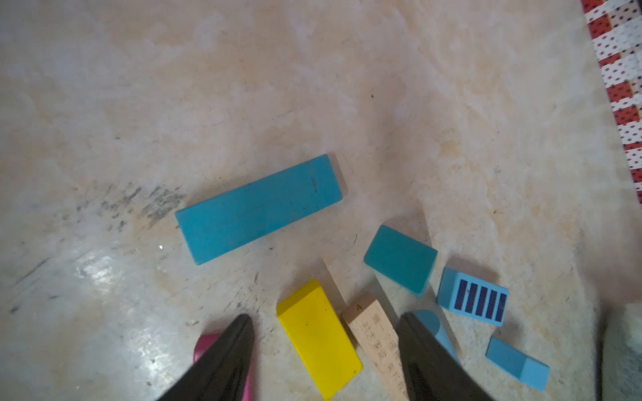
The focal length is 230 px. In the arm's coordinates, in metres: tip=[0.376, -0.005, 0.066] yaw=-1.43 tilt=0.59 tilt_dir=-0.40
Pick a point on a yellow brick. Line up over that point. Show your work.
Yellow brick: pixel (317, 339)
Where the gripper would land: (300, 288)
Error right in the image ≈ 0.009 m
Error up in the image ≈ -0.027 m
Image right, in the arm's axes = (cos(yaw), sin(yaw)) = (cos(-1.43), sin(-1.43)) = (0.140, -0.990)
Image up, in the arm's axes = (-sin(yaw), cos(yaw)) = (0.990, 0.140)
Move = error right × image right + error up × image up = 0.009 × (0.140, -0.990) + (-0.027) × (0.990, 0.140) = (-0.025, -0.013) m
New position = tip + move = (0.376, -0.005) + (-0.025, -0.013) = (0.351, -0.018) m
Length of the move = √((-0.025)² + (-0.013)²) = 0.028 m
Lined up already (within 0.02 m)? 0.028 ≥ 0.02, so no
